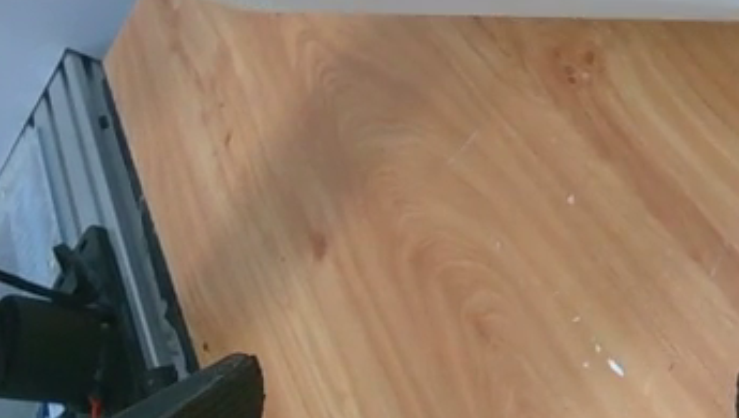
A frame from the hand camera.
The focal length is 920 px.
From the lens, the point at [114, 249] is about 26 inches away.
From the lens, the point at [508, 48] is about 16 inches away.
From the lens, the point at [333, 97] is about 20 inches away.
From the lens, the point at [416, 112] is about 17 inches away.
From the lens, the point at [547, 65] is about 15 inches away.
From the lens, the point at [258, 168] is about 21 inches away.
